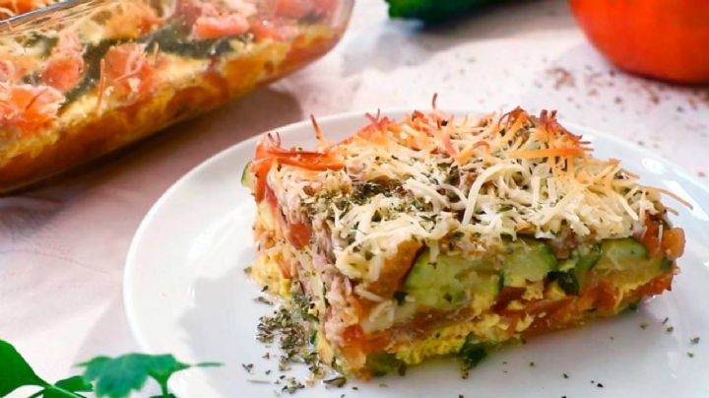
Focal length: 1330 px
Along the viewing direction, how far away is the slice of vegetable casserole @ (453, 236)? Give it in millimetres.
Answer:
343 mm
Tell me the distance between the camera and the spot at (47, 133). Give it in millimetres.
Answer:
413 mm
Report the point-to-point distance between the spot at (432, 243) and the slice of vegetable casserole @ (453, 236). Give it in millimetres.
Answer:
7 mm
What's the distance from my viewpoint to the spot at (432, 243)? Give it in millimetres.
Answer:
339 mm
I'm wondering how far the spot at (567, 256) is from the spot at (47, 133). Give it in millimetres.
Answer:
166 mm
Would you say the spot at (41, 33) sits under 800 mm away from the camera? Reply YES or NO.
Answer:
YES
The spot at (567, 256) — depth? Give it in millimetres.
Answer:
357 mm
